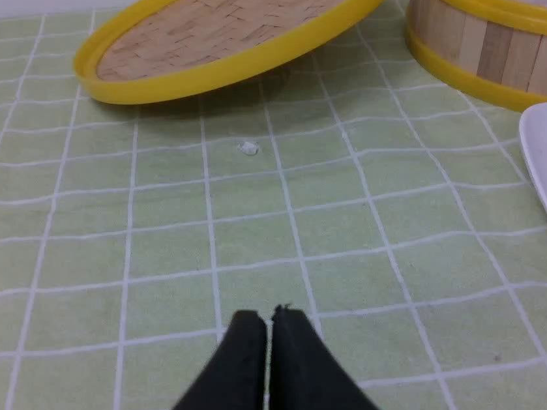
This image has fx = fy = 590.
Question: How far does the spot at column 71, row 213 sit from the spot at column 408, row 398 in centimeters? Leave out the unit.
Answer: 21.4

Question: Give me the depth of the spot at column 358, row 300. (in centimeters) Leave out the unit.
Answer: 29.1

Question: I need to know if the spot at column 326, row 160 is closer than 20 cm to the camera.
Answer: nope

